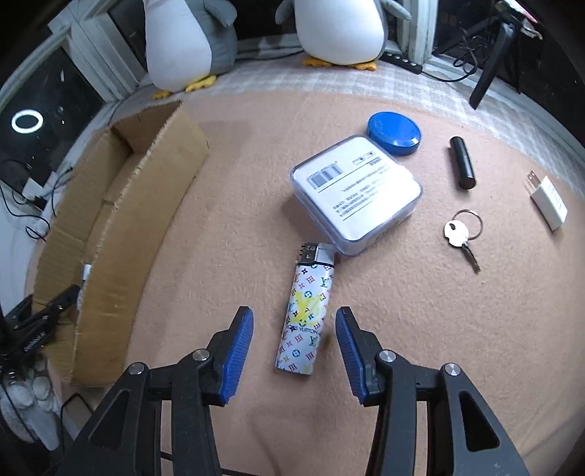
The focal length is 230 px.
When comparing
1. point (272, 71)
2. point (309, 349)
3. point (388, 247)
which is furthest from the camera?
point (272, 71)

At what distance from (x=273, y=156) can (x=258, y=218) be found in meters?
0.06

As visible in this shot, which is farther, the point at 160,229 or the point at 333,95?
the point at 333,95

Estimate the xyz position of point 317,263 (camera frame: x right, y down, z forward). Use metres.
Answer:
(0.015, 0.006, 0.137)

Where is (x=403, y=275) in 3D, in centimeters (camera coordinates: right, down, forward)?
(7.2, 1.5, 13.6)

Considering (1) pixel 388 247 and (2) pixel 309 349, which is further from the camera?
(1) pixel 388 247

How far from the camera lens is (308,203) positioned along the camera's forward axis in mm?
144

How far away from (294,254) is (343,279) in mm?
37

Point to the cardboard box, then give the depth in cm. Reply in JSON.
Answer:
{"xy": [146, 205], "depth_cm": 14.3}

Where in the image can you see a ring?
(460,234)

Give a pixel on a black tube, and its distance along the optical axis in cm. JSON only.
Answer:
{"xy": [463, 167], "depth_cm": 13.8}

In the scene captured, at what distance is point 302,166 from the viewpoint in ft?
0.48

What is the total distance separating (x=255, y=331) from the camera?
5.54 inches

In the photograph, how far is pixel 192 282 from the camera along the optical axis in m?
0.16

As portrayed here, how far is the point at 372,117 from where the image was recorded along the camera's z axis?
16.9cm

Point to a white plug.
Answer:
(548,201)

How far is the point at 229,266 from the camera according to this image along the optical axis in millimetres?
159

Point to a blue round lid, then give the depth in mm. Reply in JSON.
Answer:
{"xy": [394, 133], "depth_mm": 159}

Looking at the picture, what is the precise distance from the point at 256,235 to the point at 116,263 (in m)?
0.11

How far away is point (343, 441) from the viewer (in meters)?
0.11

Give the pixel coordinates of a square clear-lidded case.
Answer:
(358, 190)

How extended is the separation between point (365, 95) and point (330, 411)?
298 millimetres

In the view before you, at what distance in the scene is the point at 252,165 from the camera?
187 millimetres
